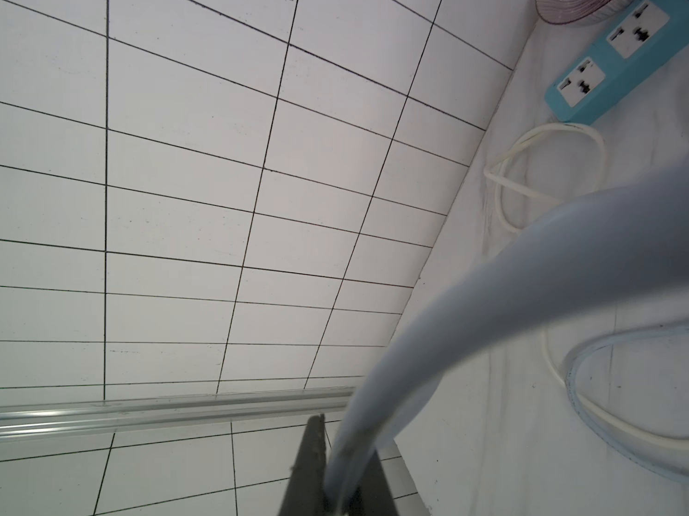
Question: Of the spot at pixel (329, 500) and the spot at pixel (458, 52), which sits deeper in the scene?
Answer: spot at pixel (458, 52)

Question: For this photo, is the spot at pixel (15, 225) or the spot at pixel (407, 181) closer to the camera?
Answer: spot at pixel (15, 225)

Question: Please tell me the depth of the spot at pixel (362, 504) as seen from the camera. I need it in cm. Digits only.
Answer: 6

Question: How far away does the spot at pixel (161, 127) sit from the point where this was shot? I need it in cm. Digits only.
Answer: 31

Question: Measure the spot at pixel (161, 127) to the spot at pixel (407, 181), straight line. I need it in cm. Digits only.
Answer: 31

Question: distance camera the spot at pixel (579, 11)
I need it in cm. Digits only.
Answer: 31

